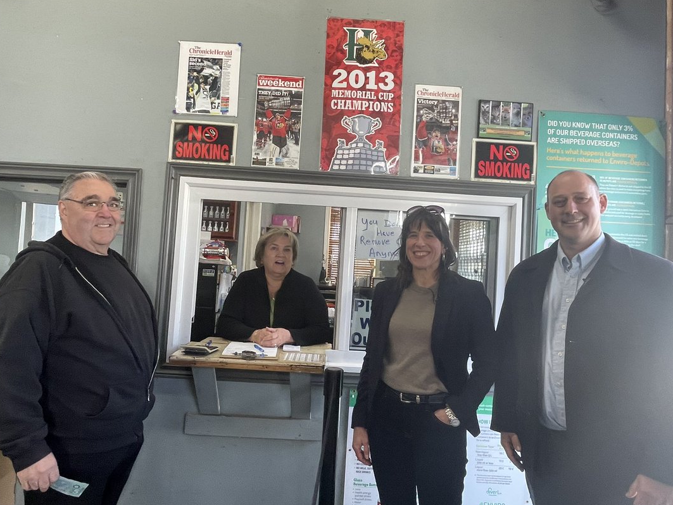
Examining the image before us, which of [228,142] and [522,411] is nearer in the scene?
[522,411]

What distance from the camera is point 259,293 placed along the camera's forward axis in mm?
2655

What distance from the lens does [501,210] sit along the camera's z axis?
2675 millimetres

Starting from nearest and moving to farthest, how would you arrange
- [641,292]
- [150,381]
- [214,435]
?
[641,292]
[150,381]
[214,435]

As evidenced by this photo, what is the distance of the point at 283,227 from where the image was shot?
2681mm

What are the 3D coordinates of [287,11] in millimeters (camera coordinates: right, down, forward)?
(-247, -1222, 2641)

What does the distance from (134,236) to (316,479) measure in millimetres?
1478

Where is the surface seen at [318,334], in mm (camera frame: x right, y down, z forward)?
(-91, 422, 2684)

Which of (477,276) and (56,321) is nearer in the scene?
(56,321)

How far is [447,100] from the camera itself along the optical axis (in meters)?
2.63

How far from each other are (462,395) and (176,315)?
5.00 feet

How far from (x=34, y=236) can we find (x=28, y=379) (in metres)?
1.54

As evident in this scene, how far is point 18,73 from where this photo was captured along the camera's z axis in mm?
2617

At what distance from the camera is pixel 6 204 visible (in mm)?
2752

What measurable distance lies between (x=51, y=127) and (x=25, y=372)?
5.12 ft

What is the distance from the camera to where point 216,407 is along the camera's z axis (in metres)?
2.55

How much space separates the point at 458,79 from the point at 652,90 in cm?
101

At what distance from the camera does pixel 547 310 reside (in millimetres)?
1691

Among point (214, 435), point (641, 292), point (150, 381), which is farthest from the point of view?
point (214, 435)

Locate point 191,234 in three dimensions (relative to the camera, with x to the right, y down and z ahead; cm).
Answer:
(-74, -9, 267)

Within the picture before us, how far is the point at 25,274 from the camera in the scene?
1.56 m

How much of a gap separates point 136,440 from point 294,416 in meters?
0.92
